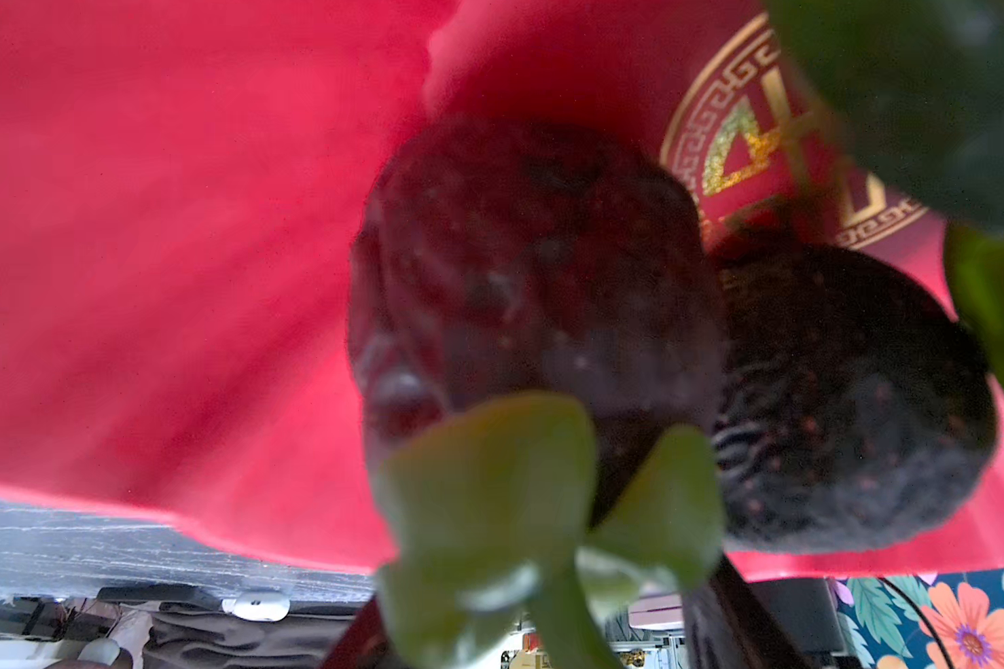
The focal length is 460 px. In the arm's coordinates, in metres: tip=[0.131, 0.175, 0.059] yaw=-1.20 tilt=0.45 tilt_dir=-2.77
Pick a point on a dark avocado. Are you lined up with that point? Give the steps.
Dark avocado: pixel (852, 402)
Going straight down, the gripper lands at: (549, 342)
Gap right in the image ≈ 0.045 m
Gap up in the image ≈ 0.043 m, after correcting for the viewing angle (in raw pixels, the point is below the landing spot)
Image right, in the arm's axes = (cos(yaw), sin(yaw)) = (cos(-1.20), sin(-1.20)) = (0.362, -0.932)
Image up, in the arm's axes = (-sin(yaw), cos(yaw)) = (0.932, 0.362)
Move = gap right * image right + gap up * image up = 0.045 * (0.362, -0.932) + 0.043 * (0.932, 0.362) = (0.056, -0.026) m
Target = tip + move = (0.131, 0.175) + (0.056, -0.026) = (0.187, 0.149) m
Length of the move = sqrt(0.056^2 + (-0.026)^2) = 0.062 m
Lined up (within 0.02 m)? 0.062 >= 0.02, so no
